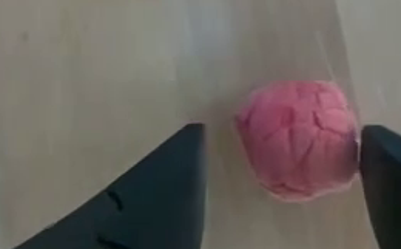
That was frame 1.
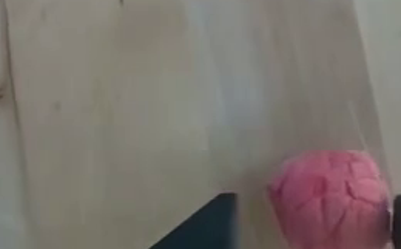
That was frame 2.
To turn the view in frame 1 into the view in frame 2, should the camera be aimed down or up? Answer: Up.
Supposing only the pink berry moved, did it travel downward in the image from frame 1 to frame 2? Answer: Yes.
